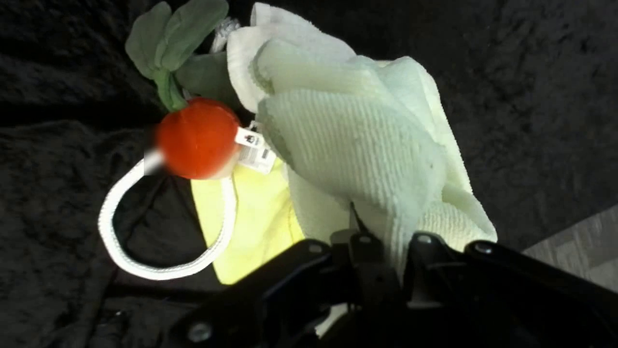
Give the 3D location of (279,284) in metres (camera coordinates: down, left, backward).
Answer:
(0.031, 0.009, -0.101)

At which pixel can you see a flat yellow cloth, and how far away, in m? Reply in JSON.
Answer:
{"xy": [256, 208], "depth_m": 0.395}

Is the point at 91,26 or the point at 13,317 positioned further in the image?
the point at 13,317

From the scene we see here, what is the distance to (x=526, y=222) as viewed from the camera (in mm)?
446

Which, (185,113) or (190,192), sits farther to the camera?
(190,192)

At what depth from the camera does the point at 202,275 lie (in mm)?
437

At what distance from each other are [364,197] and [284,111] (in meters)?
0.050

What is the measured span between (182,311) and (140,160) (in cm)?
20.0

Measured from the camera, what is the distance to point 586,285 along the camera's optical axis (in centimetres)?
10.1

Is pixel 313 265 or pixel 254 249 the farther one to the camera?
pixel 254 249

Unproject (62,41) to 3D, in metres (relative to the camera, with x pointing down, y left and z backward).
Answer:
(-0.135, 0.249, -0.355)

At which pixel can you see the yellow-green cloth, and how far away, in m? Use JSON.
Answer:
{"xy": [357, 150], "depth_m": 0.144}

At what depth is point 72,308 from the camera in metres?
0.440

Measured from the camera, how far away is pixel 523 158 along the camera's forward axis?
0.422 m

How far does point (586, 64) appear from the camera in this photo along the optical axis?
39.3cm

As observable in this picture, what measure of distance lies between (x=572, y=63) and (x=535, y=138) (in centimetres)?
8.8

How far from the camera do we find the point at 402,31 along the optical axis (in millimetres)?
372

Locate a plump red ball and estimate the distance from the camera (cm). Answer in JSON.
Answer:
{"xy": [198, 138], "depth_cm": 30.2}

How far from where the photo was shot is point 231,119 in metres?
0.320

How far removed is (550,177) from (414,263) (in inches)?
15.81
